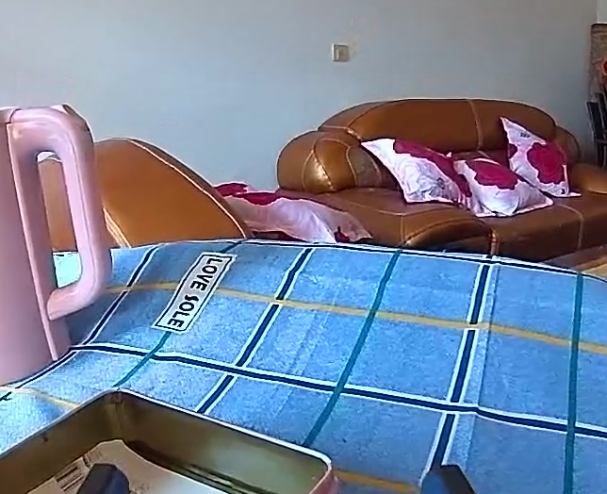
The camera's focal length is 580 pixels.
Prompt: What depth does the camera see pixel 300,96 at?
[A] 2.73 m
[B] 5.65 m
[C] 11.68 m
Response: A

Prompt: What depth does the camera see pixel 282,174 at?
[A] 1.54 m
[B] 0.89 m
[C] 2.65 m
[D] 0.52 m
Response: C

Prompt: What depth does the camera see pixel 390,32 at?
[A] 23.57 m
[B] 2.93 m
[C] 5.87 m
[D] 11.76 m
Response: B

